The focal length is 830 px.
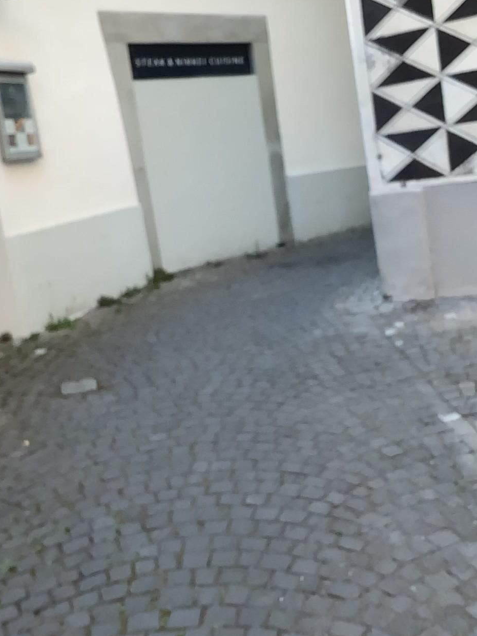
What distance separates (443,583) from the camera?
2.19m

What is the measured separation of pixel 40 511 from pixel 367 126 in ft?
9.73

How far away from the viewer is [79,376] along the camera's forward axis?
165 inches

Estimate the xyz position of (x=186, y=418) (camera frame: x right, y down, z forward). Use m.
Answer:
(-0.22, 0.42, 3.50)

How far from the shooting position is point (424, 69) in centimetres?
441

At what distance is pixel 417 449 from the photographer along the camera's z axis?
297cm

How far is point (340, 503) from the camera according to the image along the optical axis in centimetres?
265

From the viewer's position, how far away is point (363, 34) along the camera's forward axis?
4.59 metres

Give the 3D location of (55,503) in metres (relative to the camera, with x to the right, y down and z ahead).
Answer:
(-0.61, 0.62, 2.86)

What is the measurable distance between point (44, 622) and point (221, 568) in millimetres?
481

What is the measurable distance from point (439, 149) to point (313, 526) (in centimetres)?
266

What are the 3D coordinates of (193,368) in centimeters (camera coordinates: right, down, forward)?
(-22, 25, 414)

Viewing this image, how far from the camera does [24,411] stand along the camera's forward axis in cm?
377

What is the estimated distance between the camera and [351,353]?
410cm

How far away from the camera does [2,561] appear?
8.29ft

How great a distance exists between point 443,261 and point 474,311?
44cm
